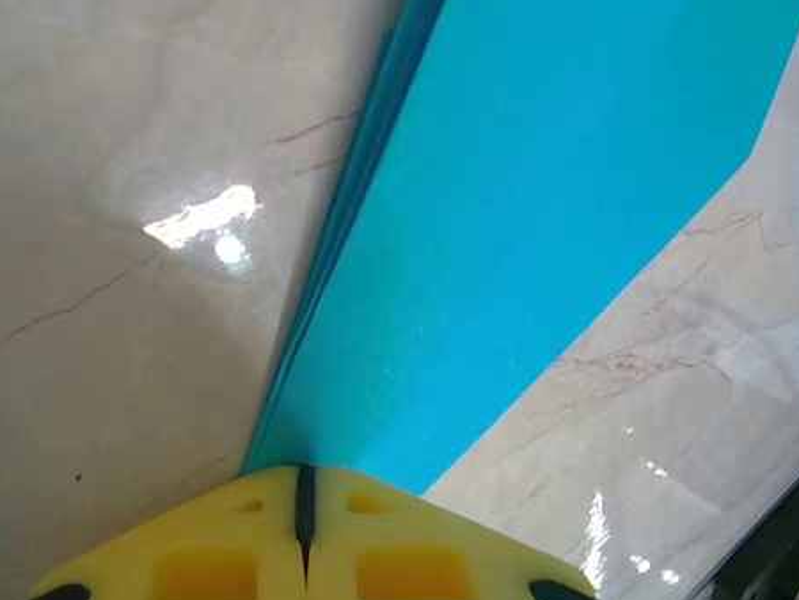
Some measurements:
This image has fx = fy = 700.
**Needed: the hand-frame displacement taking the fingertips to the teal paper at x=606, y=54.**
Right by 4.1 cm; up by 5.4 cm; forward by 2.7 cm.

